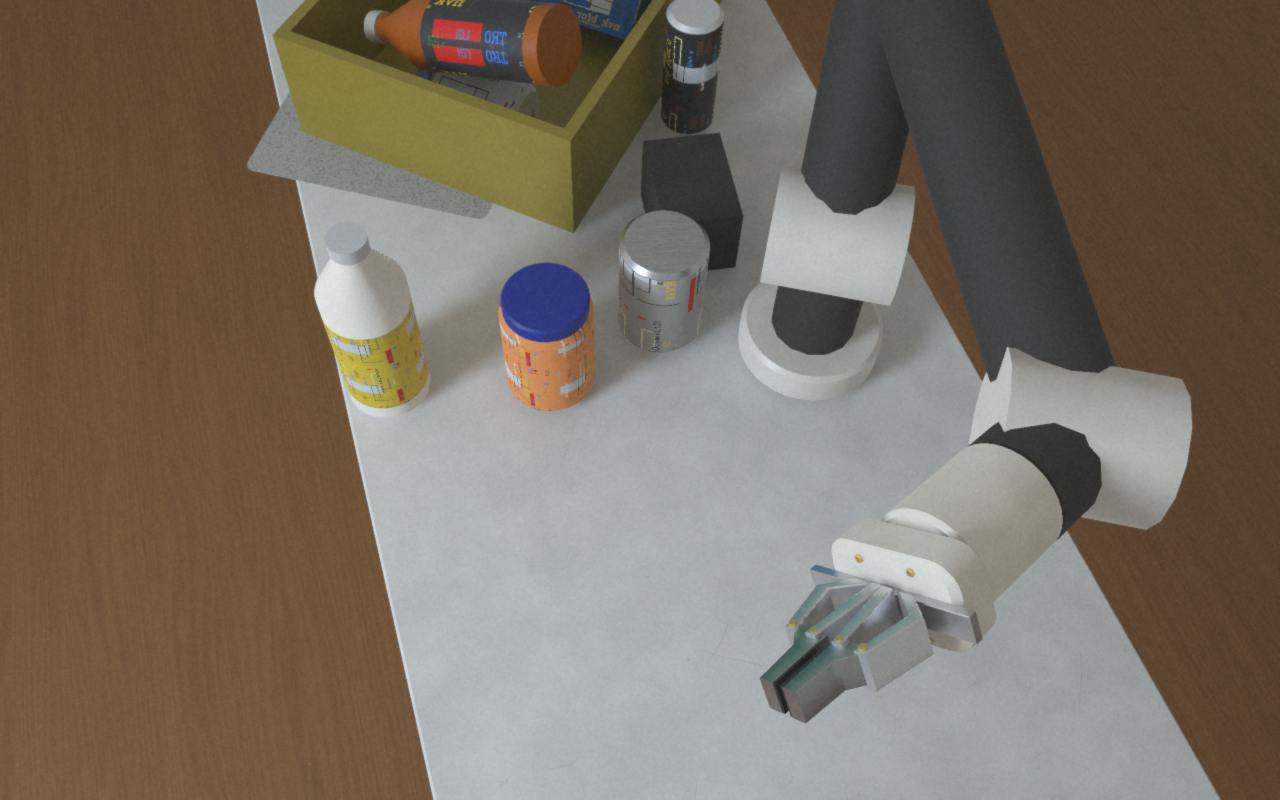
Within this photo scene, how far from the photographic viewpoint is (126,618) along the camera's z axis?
1652 millimetres

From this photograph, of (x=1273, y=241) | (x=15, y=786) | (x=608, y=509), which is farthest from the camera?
(x=1273, y=241)

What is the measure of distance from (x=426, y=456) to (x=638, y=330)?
0.683ft

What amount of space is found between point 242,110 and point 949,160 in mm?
1823

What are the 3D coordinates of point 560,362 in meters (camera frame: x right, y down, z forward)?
(-0.063, -0.030, 0.895)

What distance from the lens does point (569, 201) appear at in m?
1.028

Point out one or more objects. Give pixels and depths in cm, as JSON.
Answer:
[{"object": "can", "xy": [662, 280], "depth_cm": 90.4}]

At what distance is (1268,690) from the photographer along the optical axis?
1639mm

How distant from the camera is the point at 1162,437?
635 millimetres

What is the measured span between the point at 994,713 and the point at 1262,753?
1.010 meters

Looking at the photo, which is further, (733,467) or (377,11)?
(377,11)

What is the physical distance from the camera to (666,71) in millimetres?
1079

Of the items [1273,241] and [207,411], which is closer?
[207,411]

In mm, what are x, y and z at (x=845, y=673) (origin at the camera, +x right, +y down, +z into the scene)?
(100, 133, 551)

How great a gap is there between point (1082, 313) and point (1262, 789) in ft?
4.028

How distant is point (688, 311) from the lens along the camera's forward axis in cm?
95.2

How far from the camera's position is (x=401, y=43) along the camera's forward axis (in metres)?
1.036

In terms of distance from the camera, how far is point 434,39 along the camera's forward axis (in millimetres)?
1011
